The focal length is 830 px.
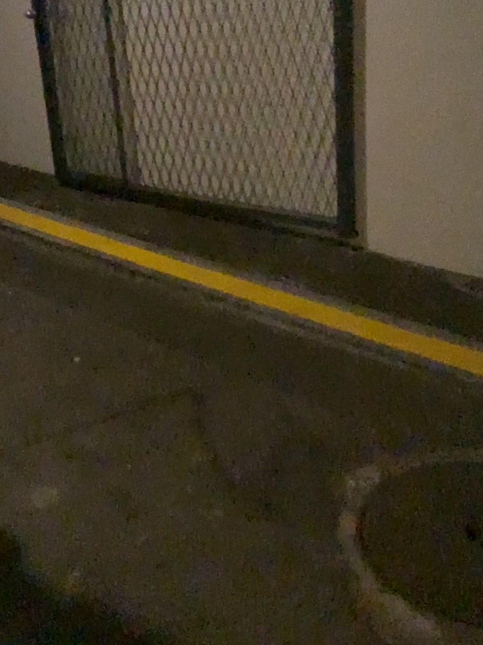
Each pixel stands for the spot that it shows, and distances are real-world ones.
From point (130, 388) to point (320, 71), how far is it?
5.84ft

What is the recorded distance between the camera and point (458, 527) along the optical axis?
7.44 feet

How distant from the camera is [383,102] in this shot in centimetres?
364

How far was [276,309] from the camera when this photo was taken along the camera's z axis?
11.6ft

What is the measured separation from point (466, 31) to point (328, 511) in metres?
2.02

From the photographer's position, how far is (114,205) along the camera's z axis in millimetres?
4934

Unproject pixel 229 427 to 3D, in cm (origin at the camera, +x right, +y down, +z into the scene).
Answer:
(-4, 34, 278)

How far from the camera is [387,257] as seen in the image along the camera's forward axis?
3882 millimetres

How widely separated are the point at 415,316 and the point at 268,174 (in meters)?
1.30

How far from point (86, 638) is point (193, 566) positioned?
323mm

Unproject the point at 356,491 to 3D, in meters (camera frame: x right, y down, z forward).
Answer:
(0.33, 0.48, 2.43)

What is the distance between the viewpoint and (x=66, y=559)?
2238mm

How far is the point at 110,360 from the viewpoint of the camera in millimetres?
3258

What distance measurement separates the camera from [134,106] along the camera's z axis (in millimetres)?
4824

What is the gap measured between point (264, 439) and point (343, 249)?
1535 mm

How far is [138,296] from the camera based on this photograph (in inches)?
149

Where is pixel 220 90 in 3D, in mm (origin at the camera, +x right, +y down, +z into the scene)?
(-107, -1220, 4300)
